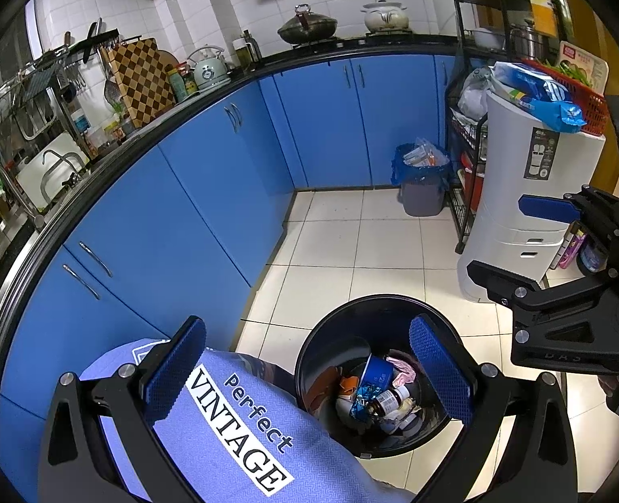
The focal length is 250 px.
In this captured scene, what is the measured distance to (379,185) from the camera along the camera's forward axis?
1.31 metres

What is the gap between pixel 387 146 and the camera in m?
1.10

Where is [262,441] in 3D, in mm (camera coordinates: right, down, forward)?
(-43, 179, 179)

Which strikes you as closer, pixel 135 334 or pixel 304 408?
pixel 304 408

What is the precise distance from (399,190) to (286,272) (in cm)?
76.3

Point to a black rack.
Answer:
(461,161)

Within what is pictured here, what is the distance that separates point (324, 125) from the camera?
110.7cm

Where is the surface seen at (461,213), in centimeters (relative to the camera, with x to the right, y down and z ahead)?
(65.4, -16.3, 92.0)

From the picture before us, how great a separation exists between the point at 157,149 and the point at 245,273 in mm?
590

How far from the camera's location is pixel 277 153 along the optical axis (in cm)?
121.6

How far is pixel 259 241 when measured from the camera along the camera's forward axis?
3.481 ft

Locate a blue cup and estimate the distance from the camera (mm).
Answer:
[375, 370], 415 mm

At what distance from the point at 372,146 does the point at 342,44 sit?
1.832 feet

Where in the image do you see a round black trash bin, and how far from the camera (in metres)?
(328,347), 0.369 metres

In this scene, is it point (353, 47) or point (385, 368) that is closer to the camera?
point (385, 368)

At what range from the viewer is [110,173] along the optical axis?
16.13 inches

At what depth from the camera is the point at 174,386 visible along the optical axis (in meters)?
0.07

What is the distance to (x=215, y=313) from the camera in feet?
2.63

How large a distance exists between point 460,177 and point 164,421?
1.28 meters

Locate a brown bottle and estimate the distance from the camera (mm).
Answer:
(387,399), 371 mm

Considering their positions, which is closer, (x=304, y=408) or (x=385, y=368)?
(x=304, y=408)
